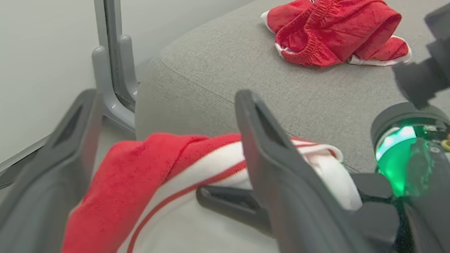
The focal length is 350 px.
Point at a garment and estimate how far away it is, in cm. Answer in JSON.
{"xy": [333, 29], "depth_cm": 47.7}
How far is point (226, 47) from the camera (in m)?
0.567
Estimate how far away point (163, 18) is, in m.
0.948
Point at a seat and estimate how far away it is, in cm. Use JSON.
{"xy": [326, 101], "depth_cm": 44.3}
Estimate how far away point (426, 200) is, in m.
0.132
